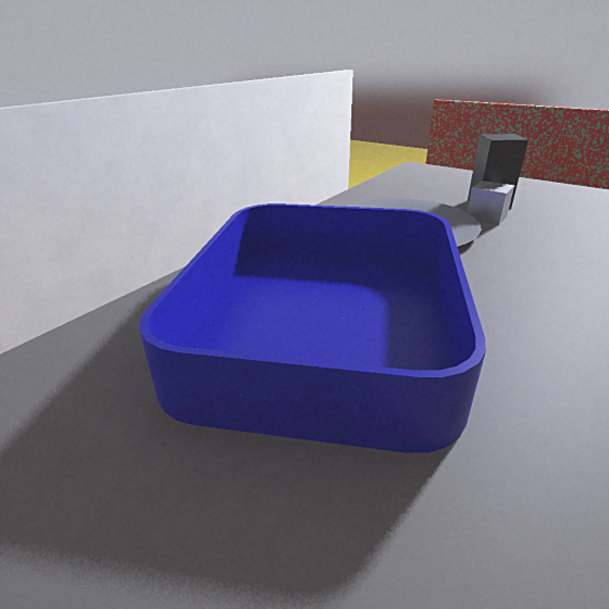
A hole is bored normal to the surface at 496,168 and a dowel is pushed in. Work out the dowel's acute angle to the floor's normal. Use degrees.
90
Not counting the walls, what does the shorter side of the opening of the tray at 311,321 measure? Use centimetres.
28.6
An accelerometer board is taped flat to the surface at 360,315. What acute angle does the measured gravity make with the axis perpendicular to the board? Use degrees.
0
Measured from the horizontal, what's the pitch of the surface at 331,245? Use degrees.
90
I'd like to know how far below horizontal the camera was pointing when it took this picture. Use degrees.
32
